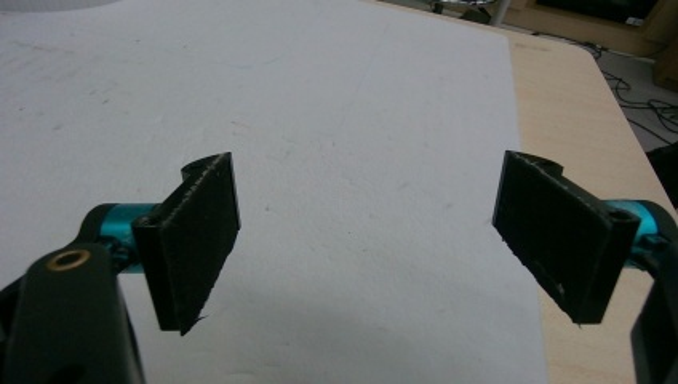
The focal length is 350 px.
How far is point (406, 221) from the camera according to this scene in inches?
7.10

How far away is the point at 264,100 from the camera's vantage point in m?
0.242

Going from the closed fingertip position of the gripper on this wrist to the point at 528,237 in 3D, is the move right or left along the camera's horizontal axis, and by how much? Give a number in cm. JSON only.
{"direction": "right", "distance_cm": 4.3}

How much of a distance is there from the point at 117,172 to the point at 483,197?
0.201 metres

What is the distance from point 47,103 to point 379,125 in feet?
0.692

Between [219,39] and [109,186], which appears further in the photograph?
[219,39]

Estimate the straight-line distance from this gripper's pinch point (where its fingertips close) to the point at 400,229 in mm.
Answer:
69

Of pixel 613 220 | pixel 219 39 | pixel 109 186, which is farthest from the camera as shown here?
pixel 219 39

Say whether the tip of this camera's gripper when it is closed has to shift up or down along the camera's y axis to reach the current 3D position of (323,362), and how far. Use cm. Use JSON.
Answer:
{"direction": "down", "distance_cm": 5.7}

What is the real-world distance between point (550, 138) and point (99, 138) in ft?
1.060

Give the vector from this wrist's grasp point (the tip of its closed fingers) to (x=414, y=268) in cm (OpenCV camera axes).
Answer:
(2.7, 2.9, 4.9)

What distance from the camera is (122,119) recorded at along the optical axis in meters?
0.212

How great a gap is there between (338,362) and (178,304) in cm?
7.8

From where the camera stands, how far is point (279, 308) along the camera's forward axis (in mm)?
142

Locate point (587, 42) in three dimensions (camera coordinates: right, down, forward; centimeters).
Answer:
(148.4, -88.9, 205.3)

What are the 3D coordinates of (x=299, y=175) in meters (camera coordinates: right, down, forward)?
(-0.022, -0.009, 0.195)

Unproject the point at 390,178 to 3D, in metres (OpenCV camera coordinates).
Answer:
(0.030, -0.008, 0.201)

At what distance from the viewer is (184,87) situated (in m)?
0.243

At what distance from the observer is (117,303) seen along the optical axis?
0.178 feet

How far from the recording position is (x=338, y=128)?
0.748 ft

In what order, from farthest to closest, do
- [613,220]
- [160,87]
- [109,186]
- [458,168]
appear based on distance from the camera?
[160,87] > [458,168] > [109,186] > [613,220]

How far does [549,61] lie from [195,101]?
37.8 cm

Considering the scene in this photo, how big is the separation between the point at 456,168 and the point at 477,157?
0.068 ft

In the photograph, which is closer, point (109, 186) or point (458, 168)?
point (109, 186)

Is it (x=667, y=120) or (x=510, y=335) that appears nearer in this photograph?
(x=510, y=335)

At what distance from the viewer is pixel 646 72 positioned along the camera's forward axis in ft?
6.305

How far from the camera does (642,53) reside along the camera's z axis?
2003 millimetres
